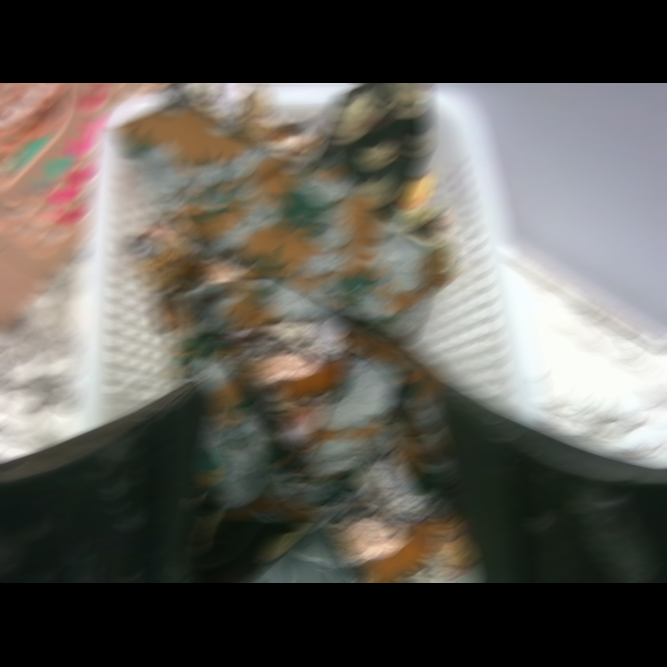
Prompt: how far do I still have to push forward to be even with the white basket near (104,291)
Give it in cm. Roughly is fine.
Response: 10

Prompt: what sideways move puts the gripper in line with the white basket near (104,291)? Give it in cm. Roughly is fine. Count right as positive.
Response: -13

